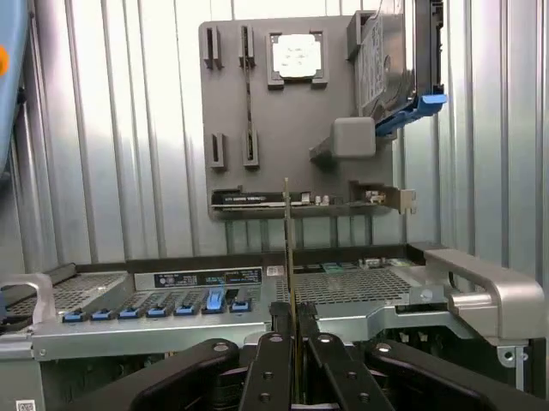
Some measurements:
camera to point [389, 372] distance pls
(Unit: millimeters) 95 millimeters
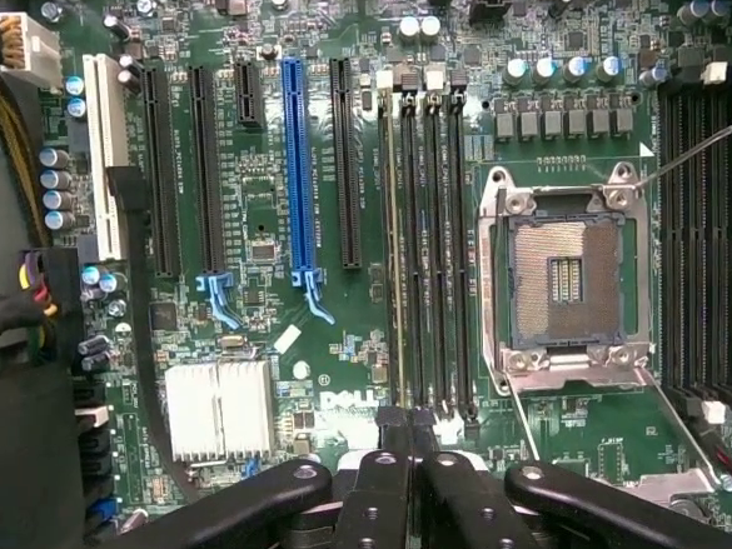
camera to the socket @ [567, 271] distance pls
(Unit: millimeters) 219 millimeters
